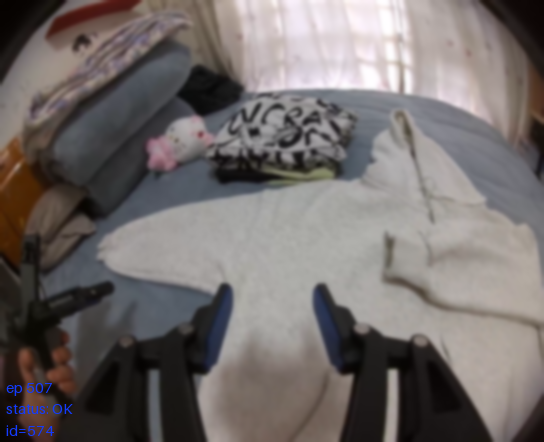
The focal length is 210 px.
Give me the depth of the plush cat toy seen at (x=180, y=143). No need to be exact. 526 mm
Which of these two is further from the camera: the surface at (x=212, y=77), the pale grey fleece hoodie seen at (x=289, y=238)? The surface at (x=212, y=77)
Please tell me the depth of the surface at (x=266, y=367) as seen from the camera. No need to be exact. 190 mm
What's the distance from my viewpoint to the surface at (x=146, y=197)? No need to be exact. 500 mm
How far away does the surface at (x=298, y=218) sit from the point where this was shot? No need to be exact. 326 mm
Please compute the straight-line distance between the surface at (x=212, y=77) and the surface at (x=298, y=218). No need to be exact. 1096 mm
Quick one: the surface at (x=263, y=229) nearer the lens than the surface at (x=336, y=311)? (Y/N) N
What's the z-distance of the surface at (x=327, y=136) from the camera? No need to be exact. 378 mm
